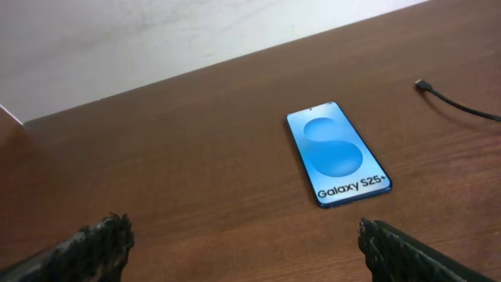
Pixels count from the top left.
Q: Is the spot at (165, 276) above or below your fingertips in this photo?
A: below
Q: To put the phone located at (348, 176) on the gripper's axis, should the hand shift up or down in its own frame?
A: down
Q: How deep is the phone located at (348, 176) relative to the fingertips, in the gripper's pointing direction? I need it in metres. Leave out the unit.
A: 0.151
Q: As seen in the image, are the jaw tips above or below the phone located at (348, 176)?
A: below
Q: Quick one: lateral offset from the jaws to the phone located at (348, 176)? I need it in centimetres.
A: 10.3 right
